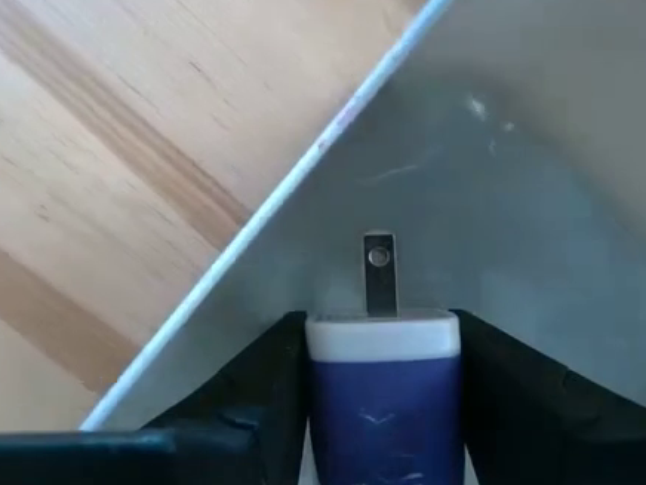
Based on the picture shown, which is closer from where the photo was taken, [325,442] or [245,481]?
[245,481]

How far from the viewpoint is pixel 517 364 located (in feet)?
0.25

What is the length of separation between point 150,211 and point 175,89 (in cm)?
2.9

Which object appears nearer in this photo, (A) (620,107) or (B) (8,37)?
(B) (8,37)

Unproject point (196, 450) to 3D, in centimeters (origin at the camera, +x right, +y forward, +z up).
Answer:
(-1.1, 4.1, -1.8)

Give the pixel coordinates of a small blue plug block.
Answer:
(383, 416)

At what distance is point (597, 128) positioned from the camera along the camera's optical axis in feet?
0.42

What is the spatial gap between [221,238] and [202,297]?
0.01m

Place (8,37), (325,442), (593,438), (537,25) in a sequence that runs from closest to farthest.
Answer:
(593,438), (325,442), (8,37), (537,25)

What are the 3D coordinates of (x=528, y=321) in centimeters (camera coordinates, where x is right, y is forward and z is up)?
(5.5, 12.5, -2.1)

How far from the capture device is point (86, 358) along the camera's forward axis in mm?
117

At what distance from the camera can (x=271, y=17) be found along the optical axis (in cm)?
11.4

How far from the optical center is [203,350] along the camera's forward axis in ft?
0.40

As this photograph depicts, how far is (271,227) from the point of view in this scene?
4.69 inches

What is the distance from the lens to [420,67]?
0.12 meters

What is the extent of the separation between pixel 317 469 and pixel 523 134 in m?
0.10

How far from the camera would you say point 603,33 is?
0.13 meters

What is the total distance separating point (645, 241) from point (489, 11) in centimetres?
7.5
